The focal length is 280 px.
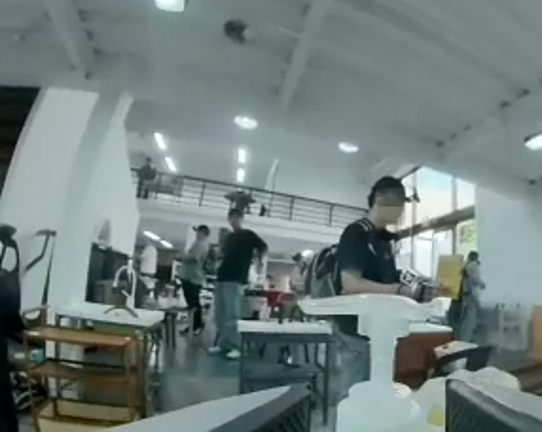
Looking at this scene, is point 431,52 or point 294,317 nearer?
point 431,52

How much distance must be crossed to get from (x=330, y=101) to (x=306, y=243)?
2948 millimetres

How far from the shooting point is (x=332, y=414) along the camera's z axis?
193.1 centimetres

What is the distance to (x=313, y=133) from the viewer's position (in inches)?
109.02

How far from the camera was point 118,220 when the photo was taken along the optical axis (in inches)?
192.39

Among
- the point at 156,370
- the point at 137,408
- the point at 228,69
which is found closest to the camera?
the point at 137,408

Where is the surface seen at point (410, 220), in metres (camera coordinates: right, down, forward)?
(2.663, 0.058, 5.126)

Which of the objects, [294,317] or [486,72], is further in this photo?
[294,317]

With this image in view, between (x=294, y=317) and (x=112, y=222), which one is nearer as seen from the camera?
(x=294, y=317)

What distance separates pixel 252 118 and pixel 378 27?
134.9 cm

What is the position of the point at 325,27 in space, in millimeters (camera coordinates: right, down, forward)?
(299, -1363, 1900)

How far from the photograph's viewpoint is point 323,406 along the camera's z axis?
76.62 inches

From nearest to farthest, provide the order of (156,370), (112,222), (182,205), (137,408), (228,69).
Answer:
(137,408) < (156,370) < (228,69) < (112,222) < (182,205)

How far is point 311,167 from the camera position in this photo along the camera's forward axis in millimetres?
5292

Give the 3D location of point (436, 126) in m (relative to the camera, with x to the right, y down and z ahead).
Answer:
(1.664, -1.006, 2.624)

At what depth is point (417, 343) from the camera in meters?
2.144

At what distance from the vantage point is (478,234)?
409.6 cm

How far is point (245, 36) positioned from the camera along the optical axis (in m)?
1.746

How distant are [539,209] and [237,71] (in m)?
4.323

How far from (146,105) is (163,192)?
1776 mm

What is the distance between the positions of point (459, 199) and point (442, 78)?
320.1 cm

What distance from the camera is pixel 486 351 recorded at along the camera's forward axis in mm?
1699

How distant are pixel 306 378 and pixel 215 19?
2.874 meters
